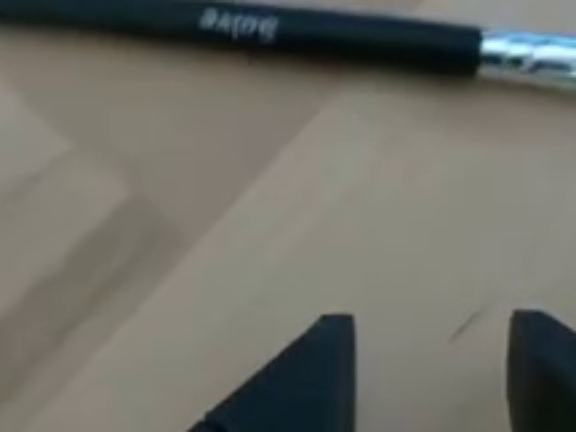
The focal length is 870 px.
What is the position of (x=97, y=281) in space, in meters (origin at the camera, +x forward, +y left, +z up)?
(0.124, 0.027, -0.009)

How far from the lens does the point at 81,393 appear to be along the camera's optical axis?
0.393 feet

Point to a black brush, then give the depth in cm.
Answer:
(268, 28), 13.3 cm

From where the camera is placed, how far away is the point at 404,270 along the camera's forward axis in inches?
4.85

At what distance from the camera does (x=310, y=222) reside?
0.126 m

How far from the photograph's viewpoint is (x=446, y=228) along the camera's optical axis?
0.125m

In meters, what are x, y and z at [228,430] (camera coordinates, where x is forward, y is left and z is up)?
(0.073, 0.005, -0.018)

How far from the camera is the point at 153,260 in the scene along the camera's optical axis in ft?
0.410

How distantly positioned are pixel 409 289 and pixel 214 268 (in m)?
0.028

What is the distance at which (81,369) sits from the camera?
0.397 feet

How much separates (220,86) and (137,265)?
30 millimetres

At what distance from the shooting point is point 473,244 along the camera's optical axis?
0.124 metres

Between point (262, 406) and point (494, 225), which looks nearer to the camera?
point (262, 406)

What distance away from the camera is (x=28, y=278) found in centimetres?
12.5

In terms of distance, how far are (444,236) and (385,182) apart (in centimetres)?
1.2

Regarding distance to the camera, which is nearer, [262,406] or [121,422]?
[262,406]

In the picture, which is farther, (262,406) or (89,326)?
(89,326)

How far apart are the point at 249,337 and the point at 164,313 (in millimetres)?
13
